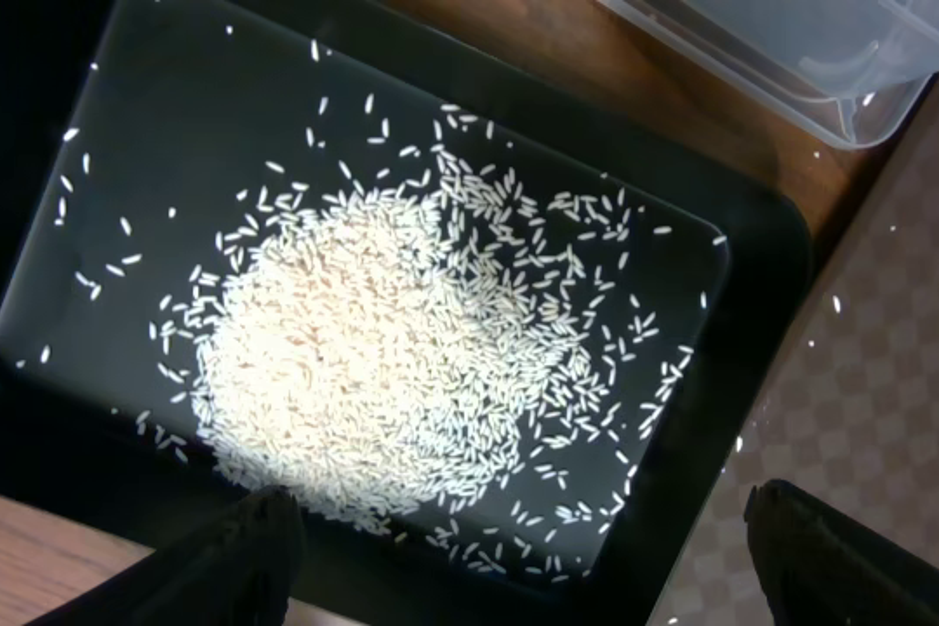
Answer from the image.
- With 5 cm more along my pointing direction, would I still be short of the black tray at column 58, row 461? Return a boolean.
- true
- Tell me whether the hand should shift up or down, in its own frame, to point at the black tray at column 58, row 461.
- Move down.
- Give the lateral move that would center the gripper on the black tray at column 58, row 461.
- Close to 16.3 cm left.
